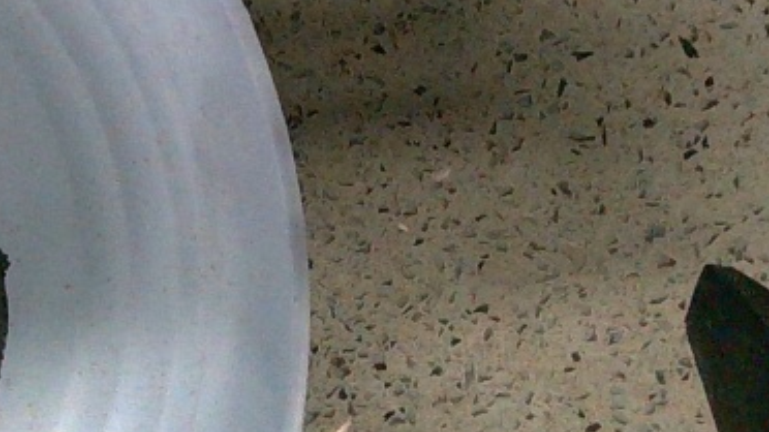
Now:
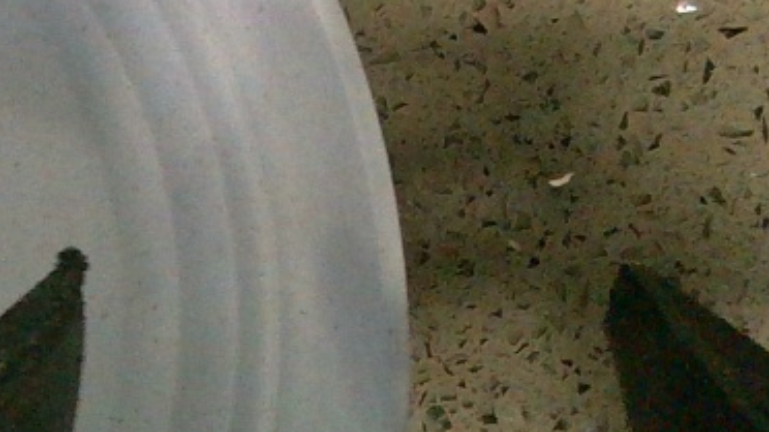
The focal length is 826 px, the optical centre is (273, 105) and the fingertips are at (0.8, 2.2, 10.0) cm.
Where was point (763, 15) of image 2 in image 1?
[606, 42]
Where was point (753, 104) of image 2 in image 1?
[596, 114]
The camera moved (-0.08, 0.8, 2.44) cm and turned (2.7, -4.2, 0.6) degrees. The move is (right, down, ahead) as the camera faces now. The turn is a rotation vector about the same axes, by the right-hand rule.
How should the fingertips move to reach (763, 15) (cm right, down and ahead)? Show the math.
Match in image 1: (606, 42)
Lens distortion: small
Without the rotation = (606, 42) rotated by (-2.7, 4.2, -0.6) degrees = (677, 76)
Shift in x = 677 - 763 = -86 px
Pixels from centre = 677 - 273 = 404 px
Depth = (focal length * move right - pixels from centre * move ahead) / shift = (826 * (-0.08) - 404 * 2.44) / (-86) = (-66.08 - 985.76) / (-86) = -1051.84 / (-86) = 12.2 cm
Right of the camera = (x - centre x) * depth / focal length = (763 - 273) * 12.2 / 826 = 7.2 cm
Down from the camera = (y - centre y) * depth / focal length = (15 - 105) * 12.2 / 826 = -1.3 cm
From the fingertips = (right, down, depth) - fingertips = (7.2, -1.3, 12.2) - (0.8, 2.2, 10.0) = (6.4, -3.5, 2.2) cm
If I closed now, would that point be between the fingertips? no
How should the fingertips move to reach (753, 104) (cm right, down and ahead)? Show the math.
Match in image 1: (596, 114)
Lens distortion: small
Without the rotation = (596, 114) rotated by (-2.7, 4.2, -0.6) degrees = (669, 150)
Shift in x = 669 - 753 = -84 px
Pixels from centre = 669 - 273 = 396 px
Depth = (focal length * move right - pixels from centre * move ahead) / shift = (826 * (-0.08) - 396 * 2.44) / (-84) = (-66.08 - 966.24) / (-84) = -1032.32 / (-84) = 12.3 cm
Right of the camera = (x - centre x) * depth / focal length = (753 - 273) * 12.3 / 826 = 7.1 cm
Down from the camera = (y - centre y) * depth / focal length = (104 - 105) * 12.3 / 826 = 0.0 cm
From the fingertips = (right, down, depth) - fingertips = (7.1, 0.0, 12.3) - (0.8, 2.2, 10.0) = (6.3, -2.2, 2.3) cm
If I closed now, would that point be between the fingertips? no
